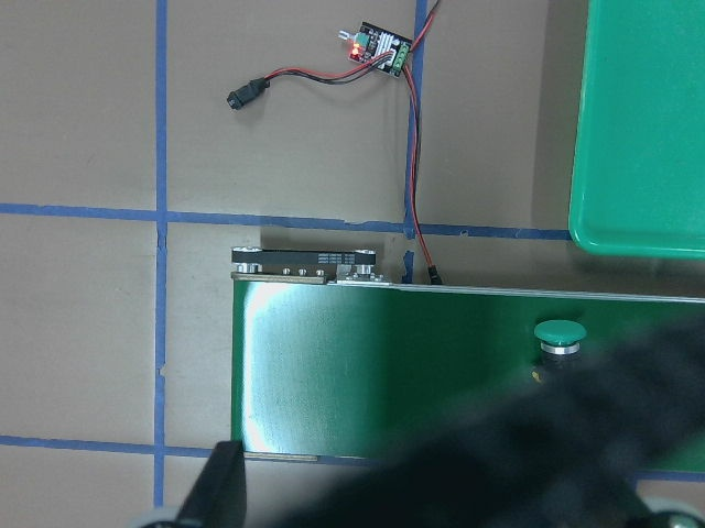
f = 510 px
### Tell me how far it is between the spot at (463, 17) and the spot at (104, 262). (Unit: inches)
~16.3 in

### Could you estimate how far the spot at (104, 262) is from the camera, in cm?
~50.3 cm

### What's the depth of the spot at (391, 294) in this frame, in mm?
~428 mm

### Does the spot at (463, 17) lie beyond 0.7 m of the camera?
no

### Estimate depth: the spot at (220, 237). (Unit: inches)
~19.6 in

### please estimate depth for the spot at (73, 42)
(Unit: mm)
~479 mm

